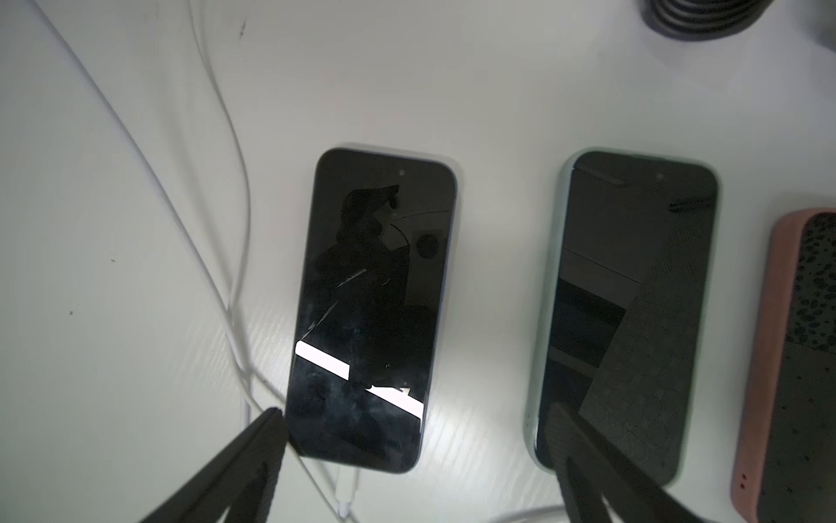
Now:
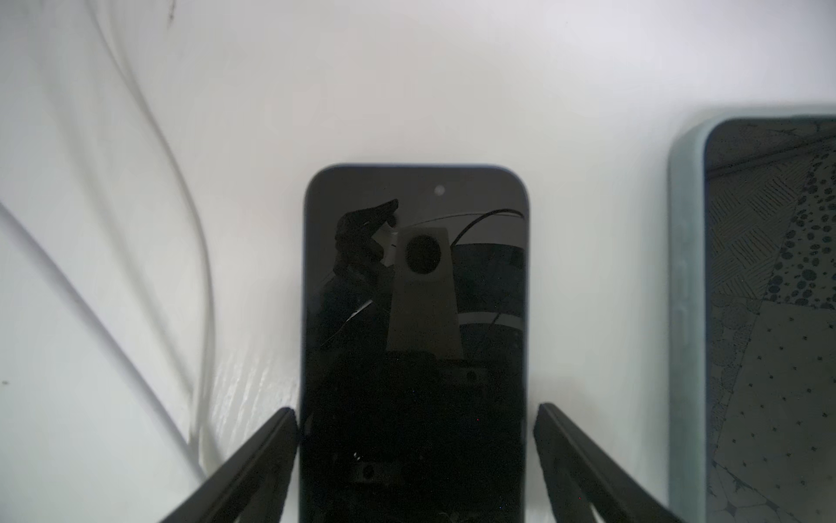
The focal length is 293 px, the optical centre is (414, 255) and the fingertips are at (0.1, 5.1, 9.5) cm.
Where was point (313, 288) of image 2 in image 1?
[317, 250]
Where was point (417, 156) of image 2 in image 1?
[396, 150]
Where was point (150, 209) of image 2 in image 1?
[215, 161]
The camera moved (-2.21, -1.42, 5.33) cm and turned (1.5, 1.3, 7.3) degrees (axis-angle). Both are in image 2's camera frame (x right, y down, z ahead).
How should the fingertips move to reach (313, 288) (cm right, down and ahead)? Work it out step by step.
Same point in image 1: (317, 250)
Lens distortion: small, but non-square pixels can throw off triangulation
Depth by eye ≈ 9.5 cm
Right of the camera = (x − centre x) × depth / focal length = (313 − 414) × 9.5 / 293 = -3.3 cm
Down from the camera = (y − centre y) × depth / focal length = (288 − 255) × 9.5 / 293 = 1.1 cm
Offset = (right, down, depth) − fingertips = (-3.3, 1.1, 9.5) − (0.1, 5.1, 9.5) = (-3.4, -4.0, 0.0) cm
Between the fingers? no
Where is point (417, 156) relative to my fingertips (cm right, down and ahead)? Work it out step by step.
Same point in image 1: (396, 150)
Lens distortion: small
Without the rotation = (396, 150) rotated by (-1.5, -1.3, -7.3) degrees = (377, 162)
Disparity in x = 377 − 417 = -40 px
Pixels from centre = 377 − 414 = -37 px
Depth = (focal length × move right − pixels from centre × move ahead) / disparity = (293 × (-2.21) − (-37) × 5.33) / (-40) = (-647.53 − (-197.21)) / (-40) = -450.32 / (-40) = 11.3 cm
Right of the camera ≈ 0.1 cm
Down from the camera ≈ -3.6 cm
Offset = (right, down, depth) − fingertips = (0.1, -3.6, 11.3) − (0.1, 5.1, 9.5) = (0.0, -8.7, 1.8) cm
Between the fingers? no
